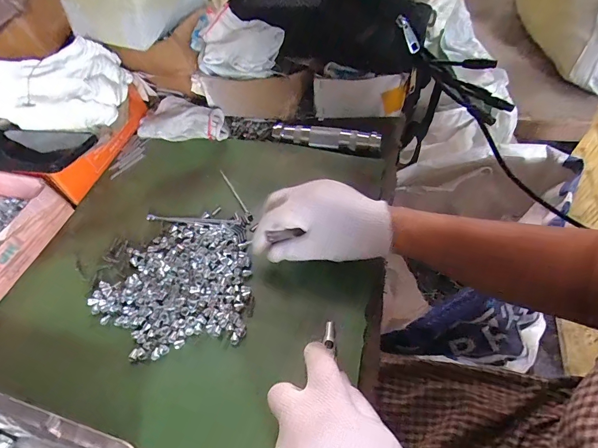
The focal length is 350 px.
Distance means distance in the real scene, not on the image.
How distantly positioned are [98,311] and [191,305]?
0.305 feet

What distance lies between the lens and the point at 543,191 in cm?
55.9

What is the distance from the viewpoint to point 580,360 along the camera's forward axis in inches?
23.34

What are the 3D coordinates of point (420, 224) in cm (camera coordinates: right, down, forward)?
(10.8, 0.1, 31.0)

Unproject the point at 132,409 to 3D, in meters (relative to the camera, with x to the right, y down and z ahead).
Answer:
(-0.136, 0.152, 0.283)

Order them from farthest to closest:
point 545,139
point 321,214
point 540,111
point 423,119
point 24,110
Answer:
point 545,139
point 540,111
point 423,119
point 24,110
point 321,214

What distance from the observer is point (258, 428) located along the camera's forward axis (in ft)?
0.916

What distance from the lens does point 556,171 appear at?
0.540 metres

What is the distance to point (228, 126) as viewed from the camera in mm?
483

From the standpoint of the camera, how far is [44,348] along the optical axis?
320 mm

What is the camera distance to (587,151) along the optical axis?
0.720 m

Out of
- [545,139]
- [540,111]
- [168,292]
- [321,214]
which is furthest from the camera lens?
[545,139]

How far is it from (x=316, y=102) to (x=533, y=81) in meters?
0.837

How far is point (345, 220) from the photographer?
305 millimetres

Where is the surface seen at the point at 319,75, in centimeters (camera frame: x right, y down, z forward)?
(2.5, -18.6, 43.4)

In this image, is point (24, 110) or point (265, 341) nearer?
point (265, 341)

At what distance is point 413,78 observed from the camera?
0.437 meters

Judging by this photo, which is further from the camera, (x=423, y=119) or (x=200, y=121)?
(x=423, y=119)

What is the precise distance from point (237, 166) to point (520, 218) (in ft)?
1.484

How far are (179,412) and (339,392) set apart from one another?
0.140m

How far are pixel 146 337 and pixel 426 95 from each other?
1.440ft

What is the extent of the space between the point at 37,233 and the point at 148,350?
18.8 cm

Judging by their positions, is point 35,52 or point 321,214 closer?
point 321,214
